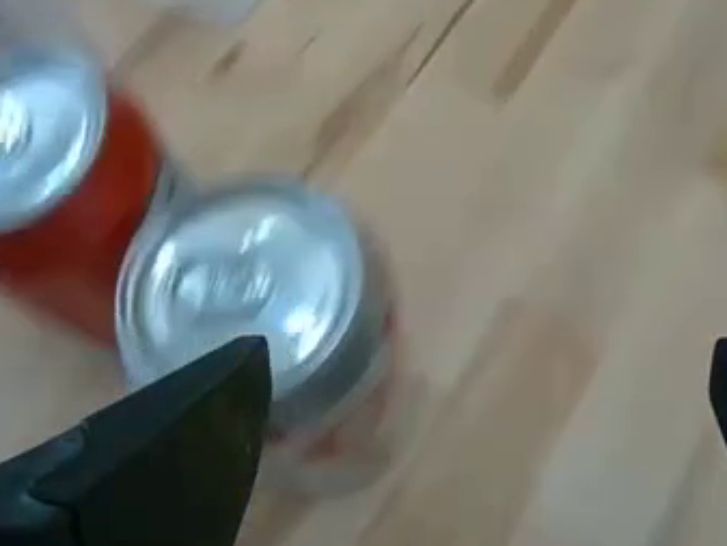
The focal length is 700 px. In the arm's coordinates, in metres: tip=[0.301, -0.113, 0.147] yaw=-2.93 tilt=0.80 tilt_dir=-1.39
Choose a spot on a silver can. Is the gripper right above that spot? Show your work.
Silver can: at (253, 290)
Where the gripper would land: (448, 490)
Offset right in the picture ≈ -0.048 m
Offset up in the picture ≈ 0.028 m
Picture right, in the arm's axes = (cos(yaw), sin(yaw)) = (cos(-2.93), sin(-2.93)) = (-0.978, -0.210)
Picture up, in the arm's axes = (-sin(yaw), cos(yaw)) = (0.210, -0.978)
Move = offset right * picture right + offset up * picture up = -0.048 * (-0.978, -0.210) + 0.028 * (0.210, -0.978) = (0.053, -0.017) m
Target = tip + move = (0.301, -0.113) + (0.053, -0.017) = (0.354, -0.130) m
Length of the move = sqrt(0.053^2 + (-0.017)^2) = 0.056 m
Lined up (within 0.02 m)? 0.056 >= 0.02, so no
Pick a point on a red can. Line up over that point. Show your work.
Red can: at (18, 173)
Where the gripper would land: (448, 490)
Offset right in the picture ≈ -0.108 m
Offset up in the picture ≈ 0.057 m
Picture right, in the arm's axes = (cos(yaw), sin(yaw)) = (cos(-2.93), sin(-2.93)) = (-0.978, -0.210)
Picture up, in the arm's axes = (-sin(yaw), cos(yaw)) = (0.210, -0.978)
Move = offset right * picture right + offset up * picture up = -0.108 * (-0.978, -0.210) + 0.057 * (0.210, -0.978) = (0.118, -0.033) m
Target = tip + move = (0.301, -0.113) + (0.118, -0.033) = (0.419, -0.146) m
Length of the move = sqrt(0.118^2 + (-0.033)^2) = 0.123 m
Lined up to begin with (within 0.02 m)? 0.123 >= 0.02, so no
